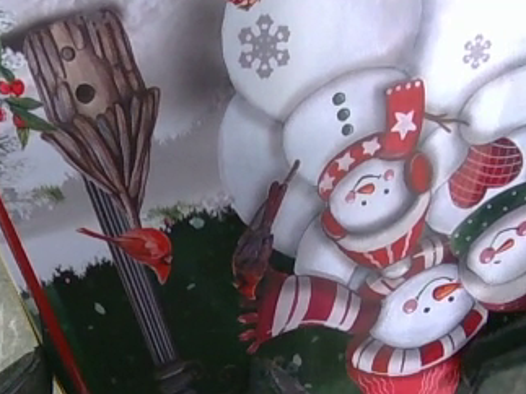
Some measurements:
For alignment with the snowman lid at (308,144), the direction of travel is right.
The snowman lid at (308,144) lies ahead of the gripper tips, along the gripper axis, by 0.028 meters.
